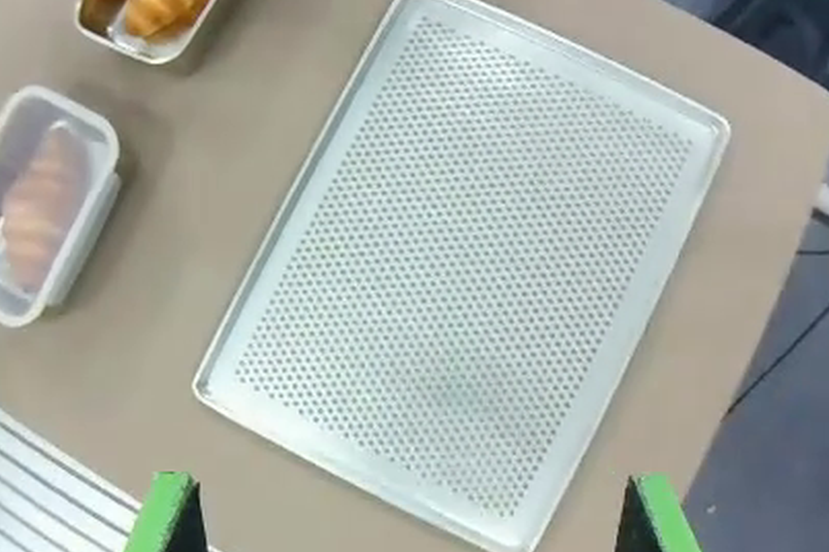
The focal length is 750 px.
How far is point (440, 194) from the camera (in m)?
0.611
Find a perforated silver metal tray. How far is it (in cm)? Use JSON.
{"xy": [429, 330], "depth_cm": 59.9}
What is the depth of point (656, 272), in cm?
58.7
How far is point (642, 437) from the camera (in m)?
0.580
